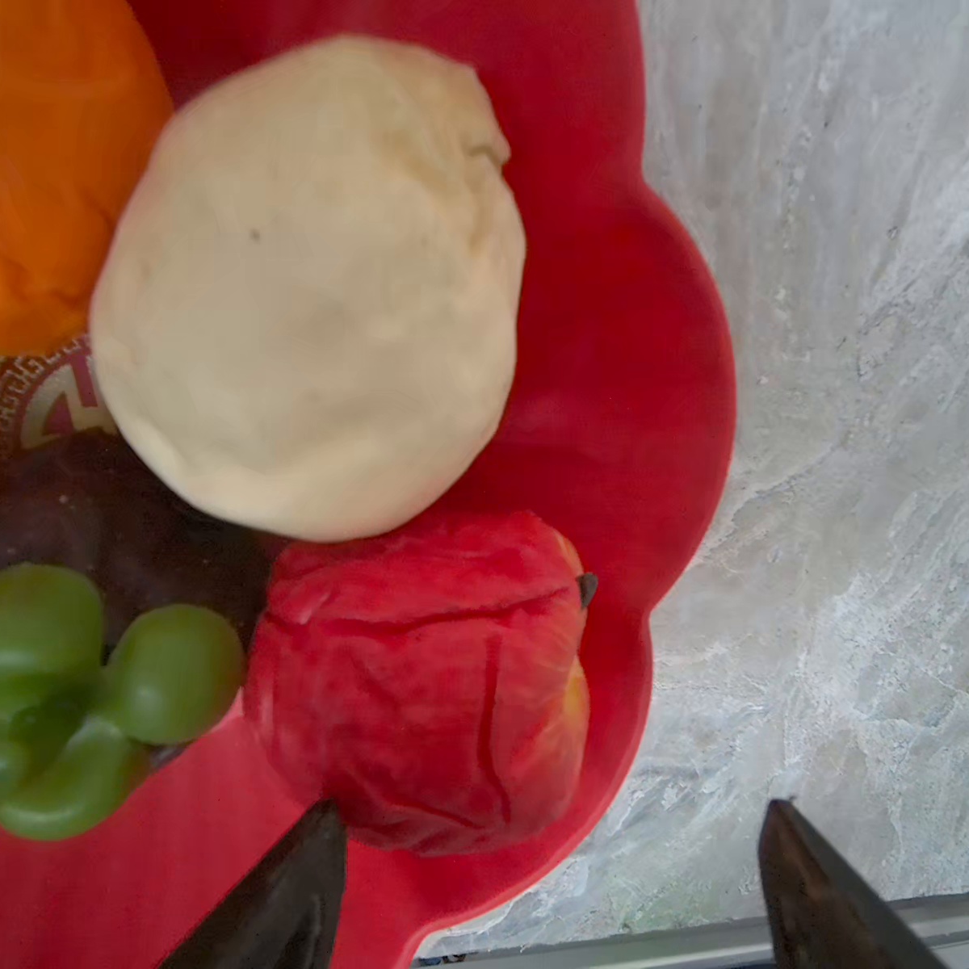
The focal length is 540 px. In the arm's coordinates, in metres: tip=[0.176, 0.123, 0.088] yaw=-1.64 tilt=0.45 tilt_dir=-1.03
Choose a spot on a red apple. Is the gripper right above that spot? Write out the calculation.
Red apple: at (429, 681)
Where the gripper would land: (462, 629)
Error right in the picture ~ -0.021 m
Error up in the picture ~ 0.031 m, after correcting for the viewing angle (in raw pixels, the point is below the landing spot)
Picture right, in the arm's axes = (cos(yaw), sin(yaw)) = (cos(-1.64), sin(-1.64)) = (-0.069, -0.998)
Picture up, in the arm's axes = (-sin(yaw), cos(yaw)) = (0.998, -0.069)
Move = error right * picture right + error up * picture up = -0.021 * (-0.069, -0.998) + 0.031 * (0.998, -0.069) = (0.032, 0.019) m
Goal = tip + move = (0.176, 0.123) + (0.032, 0.019) = (0.208, 0.142) m
Distance to move = sqrt(0.032**2 + 0.019**2) = 0.037 m
Lined up (within 0.02 m)? 0.037 >= 0.02, so no
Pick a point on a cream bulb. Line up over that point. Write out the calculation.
Cream bulb: at (312, 286)
Where the gripper would land: (462, 629)
Error right in the picture ~ -0.034 m
Error up in the picture ~ 0.081 m
Picture right, in the arm's axes = (cos(yaw), sin(yaw)) = (cos(-1.64), sin(-1.64)) = (-0.069, -0.998)
Picture up, in the arm's axes = (-sin(yaw), cos(yaw)) = (0.998, -0.069)
Move = error right * picture right + error up * picture up = -0.034 * (-0.069, -0.998) + 0.081 * (0.998, -0.069) = (0.083, 0.028) m
Goal = tip + move = (0.176, 0.123) + (0.083, 0.028) = (0.259, 0.151) m
Distance to move = sqrt(0.083**2 + 0.028**2) = 0.088 m
Lined up already (within 0.02 m)? 0.088 >= 0.02, so no
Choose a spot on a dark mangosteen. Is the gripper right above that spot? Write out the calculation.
Dark mangosteen: at (77, 520)
Where the gripper would land: (462, 629)
Error right in the picture ~ -0.073 m
Error up in the picture ~ 0.049 m
Picture right, in the arm's axes = (cos(yaw), sin(yaw)) = (cos(-1.64), sin(-1.64)) = (-0.069, -0.998)
Picture up, in the arm's axes = (-sin(yaw), cos(yaw)) = (0.998, -0.069)
Move = error right * picture right + error up * picture up = -0.073 * (-0.069, -0.998) + 0.049 * (0.998, -0.069) = (0.054, 0.069) m
Goal = tip + move = (0.176, 0.123) + (0.054, 0.069) = (0.230, 0.192) m
Distance to move = sqrt(0.054**2 + 0.069**2) = 0.088 m
Lined up (within 0.02 m)? 0.088 >= 0.02, so no
